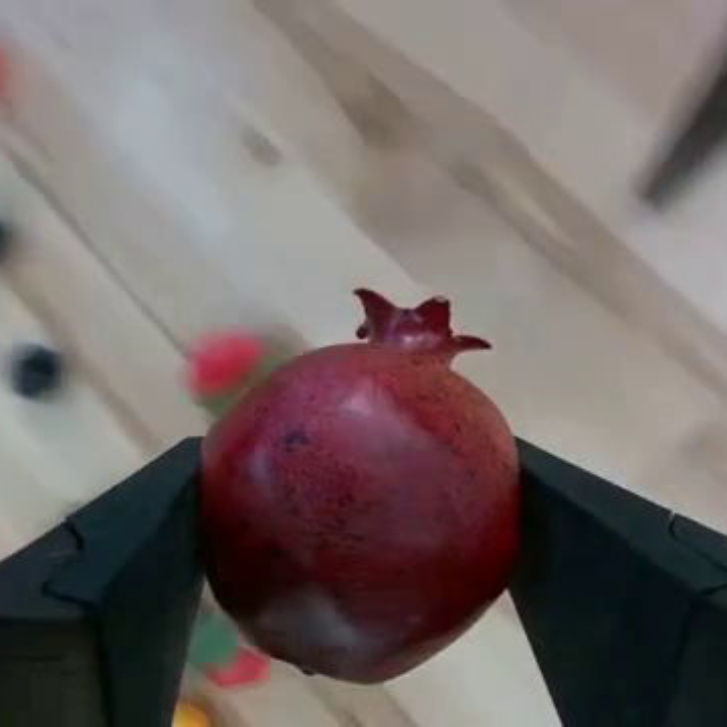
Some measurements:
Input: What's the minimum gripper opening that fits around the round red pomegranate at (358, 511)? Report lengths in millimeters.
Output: ~44 mm
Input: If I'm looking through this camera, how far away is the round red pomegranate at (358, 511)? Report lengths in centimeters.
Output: ~7.7 cm
